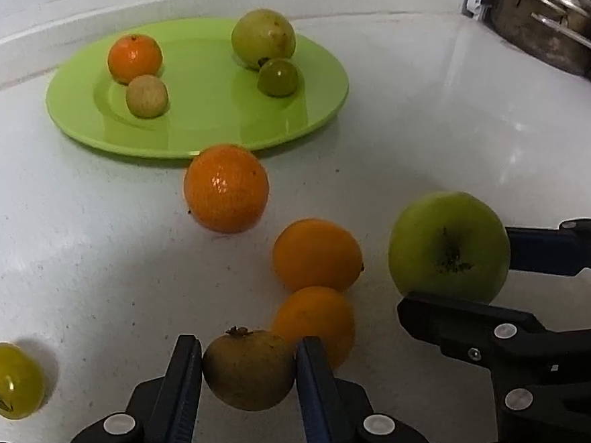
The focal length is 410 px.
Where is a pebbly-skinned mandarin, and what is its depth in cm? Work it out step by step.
Location: (227, 187)
Endpoints: (220, 233), (231, 145)
Apparent span = √((231 - 220)² + (233 - 145)²) = 89 px
True span ≈ 4.1 cm
Depth = focal length × true span / apparent span = 410 × 4.1 / 89 = 18.9 cm
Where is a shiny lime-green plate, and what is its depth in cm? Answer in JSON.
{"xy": [186, 131], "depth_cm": 24.7}
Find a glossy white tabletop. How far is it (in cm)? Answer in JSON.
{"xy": [488, 110], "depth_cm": 31.3}
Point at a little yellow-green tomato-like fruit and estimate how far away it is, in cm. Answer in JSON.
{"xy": [10, 378], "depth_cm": 12.3}
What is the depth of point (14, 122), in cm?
27.0
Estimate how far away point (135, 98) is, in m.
0.247
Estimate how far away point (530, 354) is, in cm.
8.6
